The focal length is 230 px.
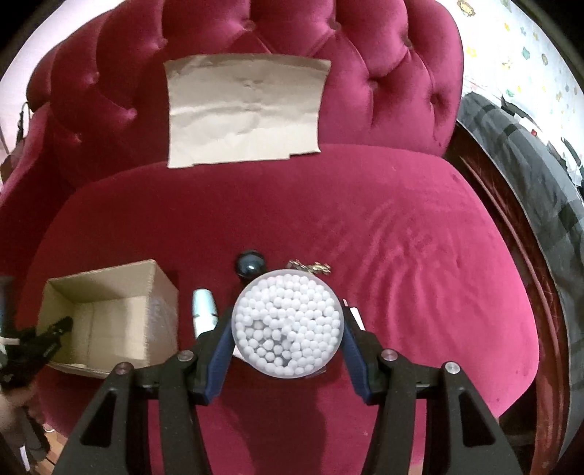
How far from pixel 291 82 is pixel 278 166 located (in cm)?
17.5

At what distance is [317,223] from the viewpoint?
0.313m

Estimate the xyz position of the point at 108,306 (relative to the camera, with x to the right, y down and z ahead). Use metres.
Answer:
(-0.249, 0.073, 0.229)

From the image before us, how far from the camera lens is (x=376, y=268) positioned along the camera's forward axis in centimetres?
27.7

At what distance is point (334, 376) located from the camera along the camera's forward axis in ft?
0.684

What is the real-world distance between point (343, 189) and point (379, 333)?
231mm

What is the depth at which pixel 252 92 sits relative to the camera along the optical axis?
345 millimetres

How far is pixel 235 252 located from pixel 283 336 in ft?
0.664

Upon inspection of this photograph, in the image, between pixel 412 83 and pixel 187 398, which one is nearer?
pixel 187 398

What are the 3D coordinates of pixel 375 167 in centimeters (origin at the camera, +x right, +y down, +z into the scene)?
(16.9, -16.7, 39.3)

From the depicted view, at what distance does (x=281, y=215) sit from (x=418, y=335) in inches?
9.72

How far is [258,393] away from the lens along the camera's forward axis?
0.196 meters

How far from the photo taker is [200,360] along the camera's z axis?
0.074 meters

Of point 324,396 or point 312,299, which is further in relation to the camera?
point 324,396

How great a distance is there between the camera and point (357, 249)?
11.48 inches

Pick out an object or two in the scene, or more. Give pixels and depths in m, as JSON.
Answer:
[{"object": "crimson velvet armchair", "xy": [419, 234], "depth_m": 0.309}, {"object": "button-tufted backrest", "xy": [383, 73], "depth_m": 0.338}]

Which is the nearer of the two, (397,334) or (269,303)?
(269,303)

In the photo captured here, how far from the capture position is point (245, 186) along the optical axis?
352mm
